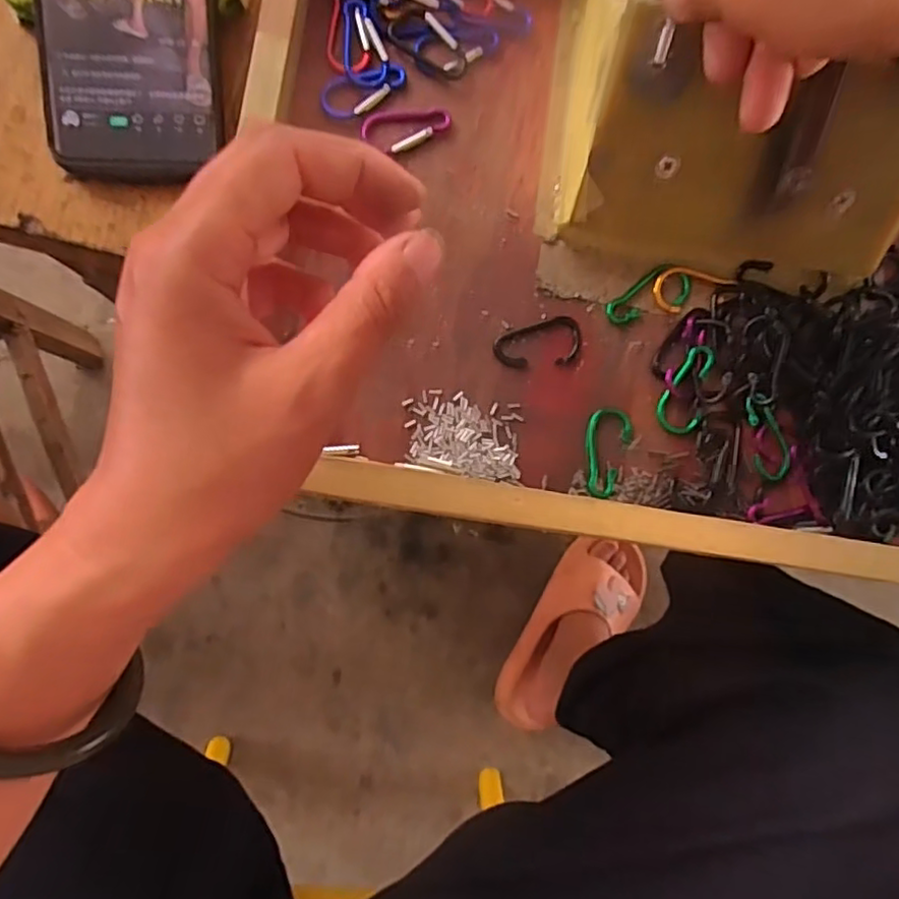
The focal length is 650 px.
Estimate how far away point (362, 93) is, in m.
0.32
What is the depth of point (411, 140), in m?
0.32
